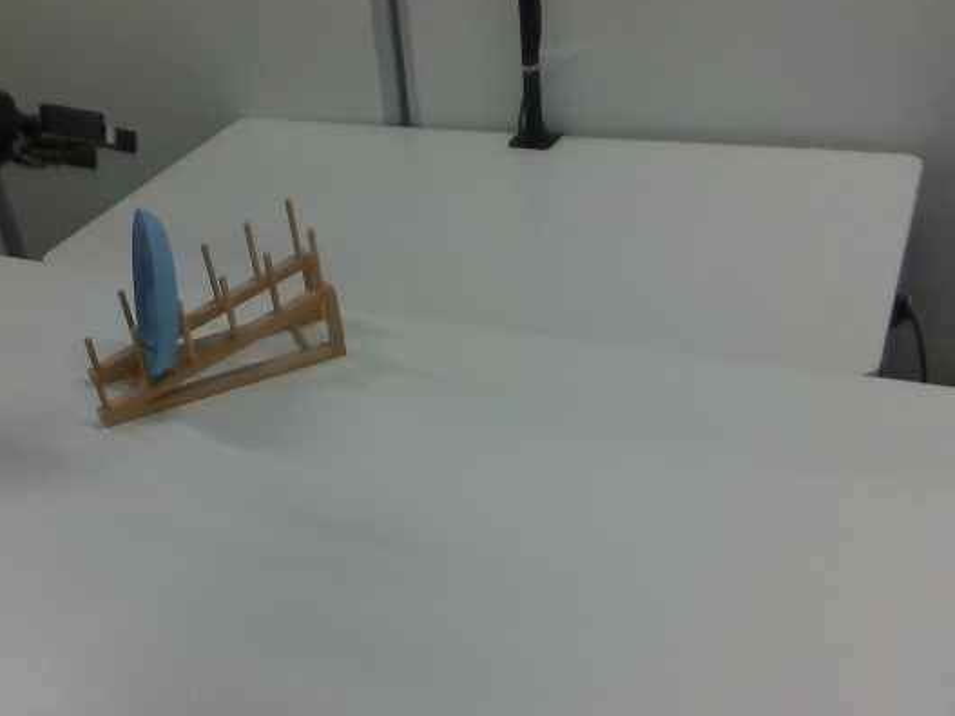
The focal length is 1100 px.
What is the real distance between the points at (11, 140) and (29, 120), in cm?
2.6
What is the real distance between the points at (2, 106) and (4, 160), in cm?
5.0
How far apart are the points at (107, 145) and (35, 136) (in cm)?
6.9
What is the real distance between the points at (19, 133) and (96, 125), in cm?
7.2
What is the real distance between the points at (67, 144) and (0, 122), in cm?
6.5
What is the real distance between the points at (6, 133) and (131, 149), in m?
0.121
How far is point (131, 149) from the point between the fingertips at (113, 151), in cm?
5.0
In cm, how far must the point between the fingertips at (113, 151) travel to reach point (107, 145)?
5.8
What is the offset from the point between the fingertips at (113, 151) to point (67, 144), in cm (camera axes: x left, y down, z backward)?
2.7, 0.7, 7.2
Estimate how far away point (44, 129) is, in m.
1.020
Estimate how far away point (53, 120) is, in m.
1.022
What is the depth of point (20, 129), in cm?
103.4
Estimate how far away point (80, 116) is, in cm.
103.5
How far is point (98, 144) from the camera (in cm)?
106.3
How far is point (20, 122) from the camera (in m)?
1.034
